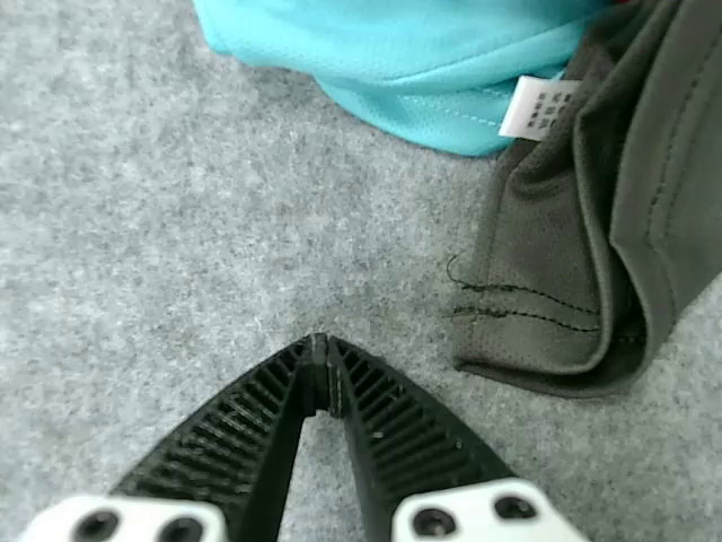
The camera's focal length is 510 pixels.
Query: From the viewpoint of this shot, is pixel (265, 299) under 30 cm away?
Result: yes
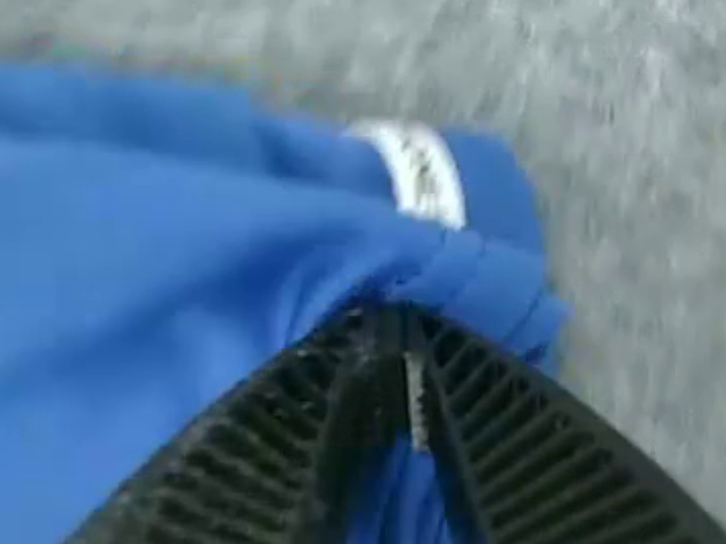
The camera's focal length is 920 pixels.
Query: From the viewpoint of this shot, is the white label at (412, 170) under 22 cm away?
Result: yes
